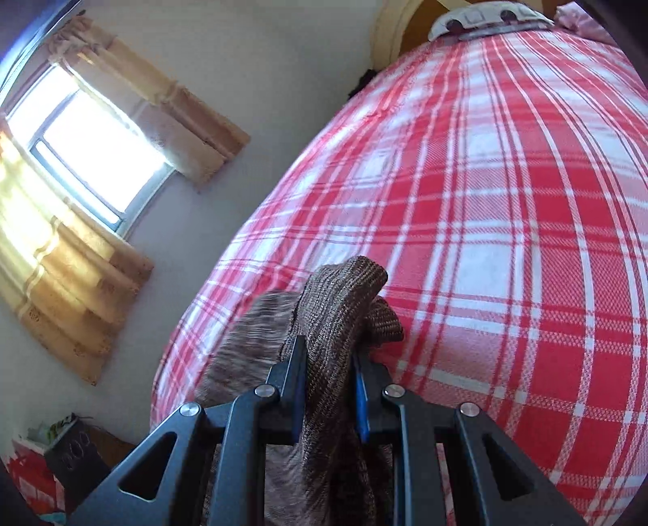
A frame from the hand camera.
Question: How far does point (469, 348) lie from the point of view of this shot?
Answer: approx. 5 in

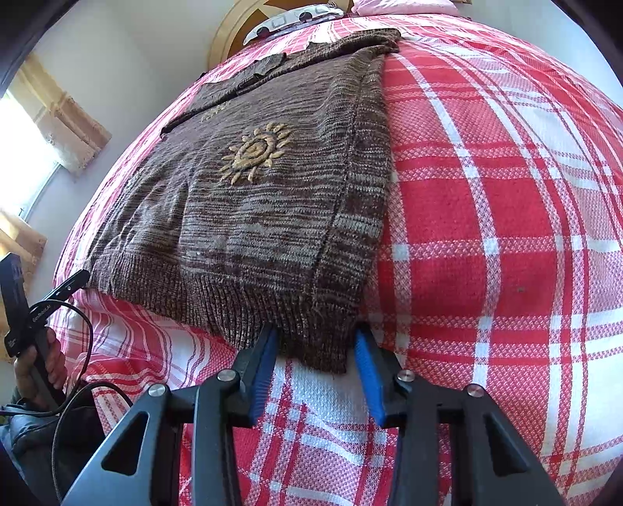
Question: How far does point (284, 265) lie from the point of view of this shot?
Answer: approx. 4 in

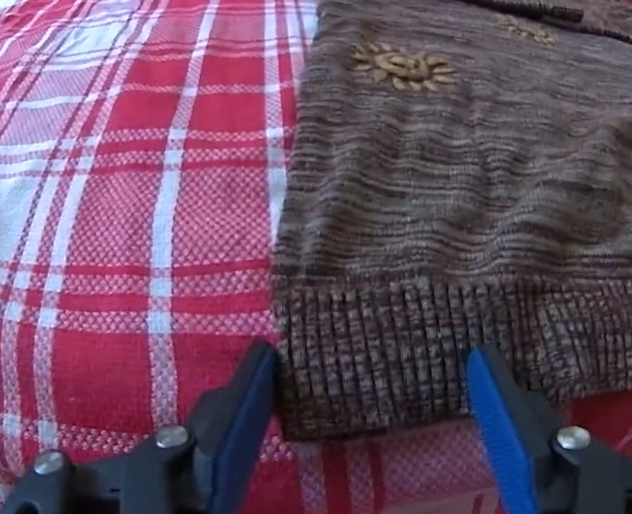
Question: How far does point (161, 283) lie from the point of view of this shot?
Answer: approx. 5 in

